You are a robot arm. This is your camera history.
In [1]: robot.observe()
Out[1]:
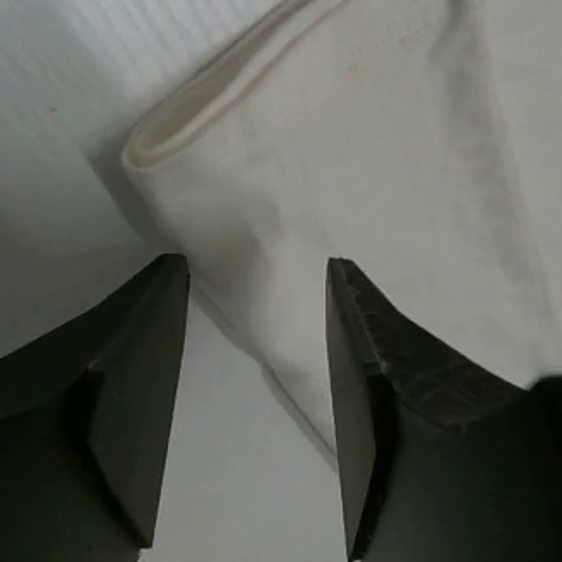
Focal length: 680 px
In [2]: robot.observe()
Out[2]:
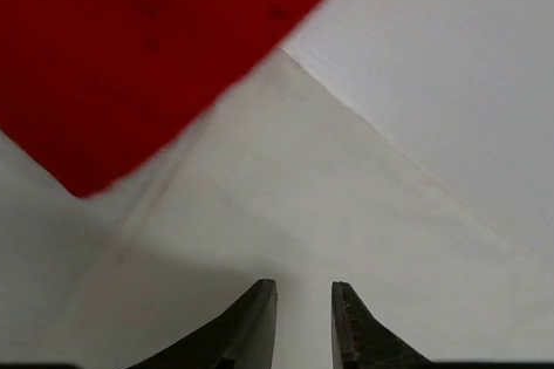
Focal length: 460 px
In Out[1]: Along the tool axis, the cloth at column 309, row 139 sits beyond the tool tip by 3.6 centimeters.
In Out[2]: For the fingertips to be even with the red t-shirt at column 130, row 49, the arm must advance 3.1 centimeters.
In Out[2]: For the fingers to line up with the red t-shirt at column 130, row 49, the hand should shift 4.4 centimeters to the left.
